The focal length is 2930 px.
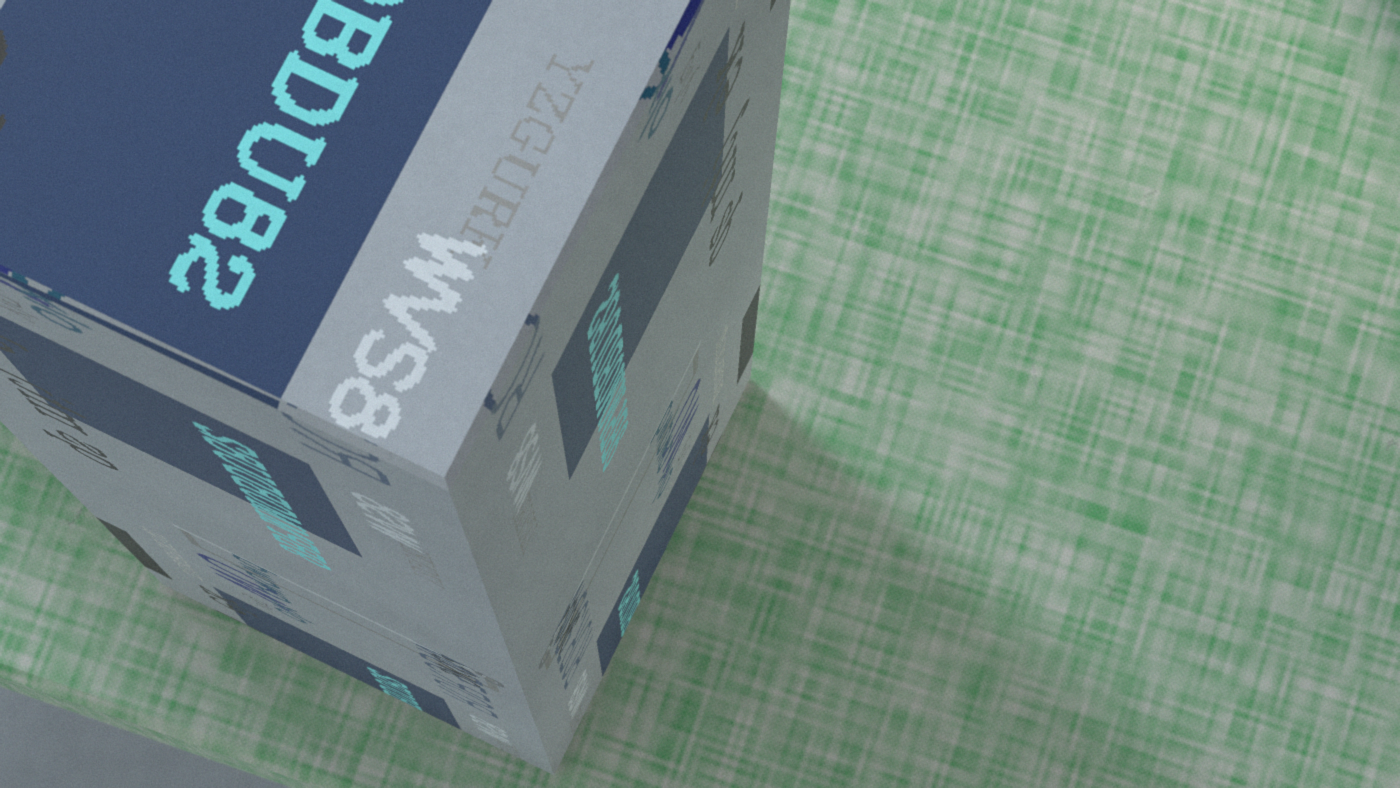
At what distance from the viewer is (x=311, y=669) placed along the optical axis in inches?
18.27

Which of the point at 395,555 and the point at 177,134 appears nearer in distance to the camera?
the point at 177,134

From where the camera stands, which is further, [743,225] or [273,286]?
[743,225]

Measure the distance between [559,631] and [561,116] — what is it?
134mm

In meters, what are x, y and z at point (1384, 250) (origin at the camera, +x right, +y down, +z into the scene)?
(0.113, -0.024, 0.482)

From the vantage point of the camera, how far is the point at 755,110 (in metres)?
0.326

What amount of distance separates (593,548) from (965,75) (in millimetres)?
152

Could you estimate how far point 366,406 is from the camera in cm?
24.6

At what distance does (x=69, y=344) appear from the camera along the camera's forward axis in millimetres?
267

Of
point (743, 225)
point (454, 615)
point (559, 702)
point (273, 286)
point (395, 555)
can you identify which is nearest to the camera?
point (273, 286)

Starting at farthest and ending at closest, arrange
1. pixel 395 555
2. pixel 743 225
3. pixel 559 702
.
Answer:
pixel 559 702 → pixel 743 225 → pixel 395 555

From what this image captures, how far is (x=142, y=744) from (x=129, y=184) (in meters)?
0.914

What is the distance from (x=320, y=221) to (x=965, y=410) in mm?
238

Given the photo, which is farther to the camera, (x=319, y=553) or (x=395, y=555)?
(x=319, y=553)

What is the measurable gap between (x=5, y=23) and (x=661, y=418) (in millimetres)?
139

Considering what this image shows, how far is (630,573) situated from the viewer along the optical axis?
430 millimetres

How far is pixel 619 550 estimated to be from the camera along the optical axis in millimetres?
400

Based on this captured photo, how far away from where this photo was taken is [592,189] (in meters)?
0.250

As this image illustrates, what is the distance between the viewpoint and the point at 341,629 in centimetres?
39.9

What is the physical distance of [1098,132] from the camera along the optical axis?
48.6 cm

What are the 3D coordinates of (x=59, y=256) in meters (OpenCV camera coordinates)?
(-0.054, -0.012, 0.249)

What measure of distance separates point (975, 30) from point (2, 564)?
0.182 meters

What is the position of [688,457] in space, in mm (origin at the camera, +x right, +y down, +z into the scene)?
(-2, 9, 435)
